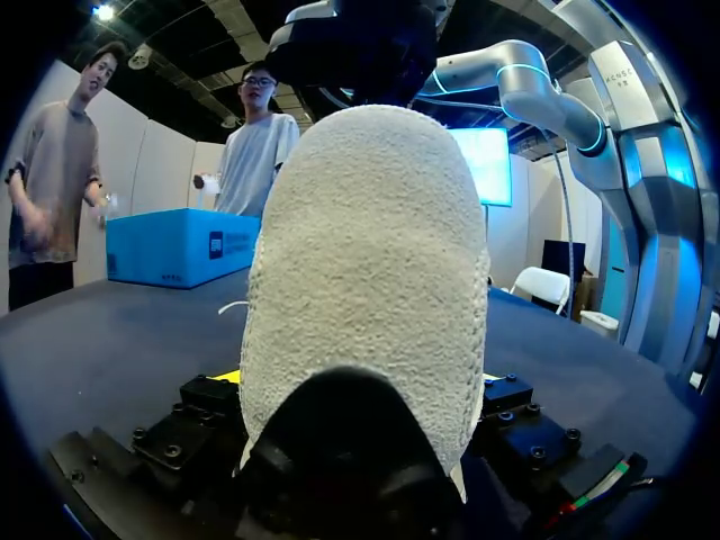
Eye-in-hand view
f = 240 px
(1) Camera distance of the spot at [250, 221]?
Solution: 23.8 inches.
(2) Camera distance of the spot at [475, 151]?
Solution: 59.7 inches.
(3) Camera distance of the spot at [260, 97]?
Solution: 31.4 inches.
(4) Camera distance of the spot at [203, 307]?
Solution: 10.5 inches.
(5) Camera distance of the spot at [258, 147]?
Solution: 34.7 inches.
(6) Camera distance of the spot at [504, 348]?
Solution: 8.0 inches.
